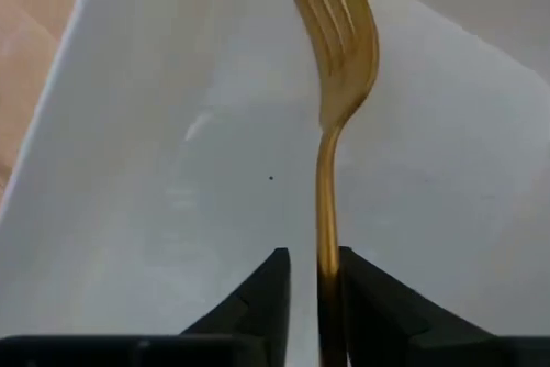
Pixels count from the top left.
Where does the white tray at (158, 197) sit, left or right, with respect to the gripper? left
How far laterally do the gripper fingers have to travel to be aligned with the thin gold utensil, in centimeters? 0.8 right
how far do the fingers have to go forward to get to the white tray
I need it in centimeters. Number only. 2.6
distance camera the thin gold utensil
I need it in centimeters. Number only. 11.5
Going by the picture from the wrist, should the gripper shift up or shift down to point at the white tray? up
